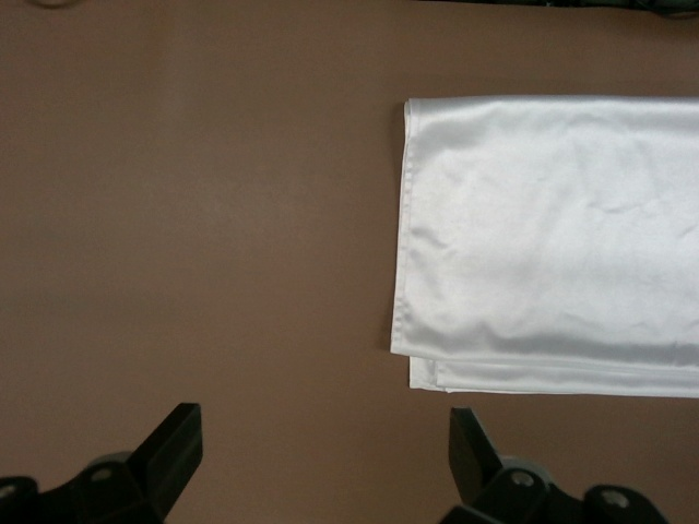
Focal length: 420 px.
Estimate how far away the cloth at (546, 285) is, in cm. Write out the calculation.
Actual span: about 35.6 cm
Endpoints: (544, 392), (550, 97)
Span in the image = sqrt((550 - 544)^2 + (392 - 97)^2) = 295 px
Distance from the camera = focal length * actual span / span in the image = 420 * 35.6 / 295 = 50.7 cm
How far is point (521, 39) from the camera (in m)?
0.500
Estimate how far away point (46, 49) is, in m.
0.534
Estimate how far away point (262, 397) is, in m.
0.549
